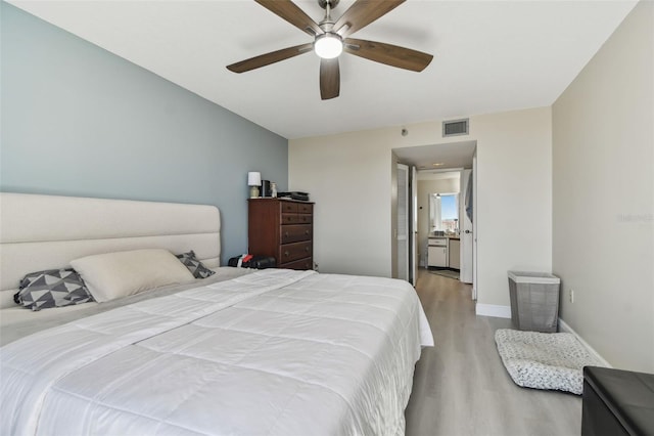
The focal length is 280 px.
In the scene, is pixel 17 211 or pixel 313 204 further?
pixel 313 204

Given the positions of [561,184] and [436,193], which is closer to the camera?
[561,184]

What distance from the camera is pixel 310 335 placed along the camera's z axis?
118 centimetres

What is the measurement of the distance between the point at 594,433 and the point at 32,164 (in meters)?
3.43

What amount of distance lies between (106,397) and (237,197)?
2.92 m

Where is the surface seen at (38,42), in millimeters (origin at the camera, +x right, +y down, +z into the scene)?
(-1910, -1160, 1851)

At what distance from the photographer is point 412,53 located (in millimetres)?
1733

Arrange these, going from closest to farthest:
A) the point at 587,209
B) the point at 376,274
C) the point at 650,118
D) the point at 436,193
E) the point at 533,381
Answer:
1. the point at 650,118
2. the point at 533,381
3. the point at 587,209
4. the point at 376,274
5. the point at 436,193

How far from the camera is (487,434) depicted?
1547 millimetres

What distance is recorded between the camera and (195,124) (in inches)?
117

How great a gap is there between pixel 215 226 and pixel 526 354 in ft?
10.2

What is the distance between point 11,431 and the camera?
0.88m

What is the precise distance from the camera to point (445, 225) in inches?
290

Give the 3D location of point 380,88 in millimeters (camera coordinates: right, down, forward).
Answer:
(547, -1319, 2854)

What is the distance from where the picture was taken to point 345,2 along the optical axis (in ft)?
5.63

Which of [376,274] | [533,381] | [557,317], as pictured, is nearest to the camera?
[533,381]

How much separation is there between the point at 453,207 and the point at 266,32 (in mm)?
6509

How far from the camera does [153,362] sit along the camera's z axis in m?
0.94

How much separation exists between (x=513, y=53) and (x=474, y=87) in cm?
59

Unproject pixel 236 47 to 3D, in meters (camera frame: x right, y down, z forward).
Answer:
(-0.71, -1.33, 2.18)

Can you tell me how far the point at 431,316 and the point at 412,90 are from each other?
2.62m

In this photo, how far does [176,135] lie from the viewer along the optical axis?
2771 mm
